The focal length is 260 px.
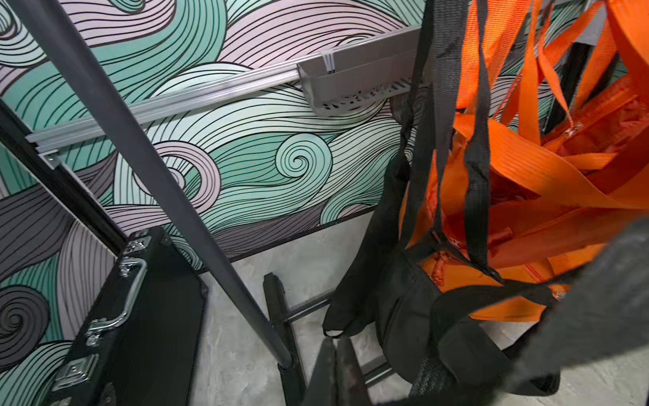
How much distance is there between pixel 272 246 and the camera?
29.18 inches

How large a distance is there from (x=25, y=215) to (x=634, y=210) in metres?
0.802

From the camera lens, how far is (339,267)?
62.1cm

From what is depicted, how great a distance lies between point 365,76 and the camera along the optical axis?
0.414 m

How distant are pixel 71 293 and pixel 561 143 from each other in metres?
0.823

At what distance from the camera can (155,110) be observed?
485 mm

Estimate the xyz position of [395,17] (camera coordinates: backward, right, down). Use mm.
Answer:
(-526, 147, -357)

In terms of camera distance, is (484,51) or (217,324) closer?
(484,51)

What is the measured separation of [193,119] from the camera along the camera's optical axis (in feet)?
1.771

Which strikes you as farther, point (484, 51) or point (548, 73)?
point (548, 73)

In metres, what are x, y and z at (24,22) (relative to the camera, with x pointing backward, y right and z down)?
(-0.152, -0.166, -0.095)

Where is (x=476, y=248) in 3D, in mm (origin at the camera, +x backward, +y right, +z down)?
(-281, 167, 46)

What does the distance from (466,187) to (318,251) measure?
445 mm

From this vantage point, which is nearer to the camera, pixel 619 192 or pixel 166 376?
pixel 619 192

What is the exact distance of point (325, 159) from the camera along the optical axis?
66.7 centimetres

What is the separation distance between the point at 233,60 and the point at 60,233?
43.8cm

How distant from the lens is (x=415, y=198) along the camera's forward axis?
0.334 m

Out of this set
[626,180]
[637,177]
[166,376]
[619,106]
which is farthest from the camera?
[166,376]

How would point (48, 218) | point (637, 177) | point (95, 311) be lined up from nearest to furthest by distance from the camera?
1. point (637, 177)
2. point (95, 311)
3. point (48, 218)

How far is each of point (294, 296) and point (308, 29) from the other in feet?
1.691

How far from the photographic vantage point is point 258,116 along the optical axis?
56.9cm

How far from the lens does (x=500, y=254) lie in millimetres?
283

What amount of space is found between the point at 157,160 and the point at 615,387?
642 mm
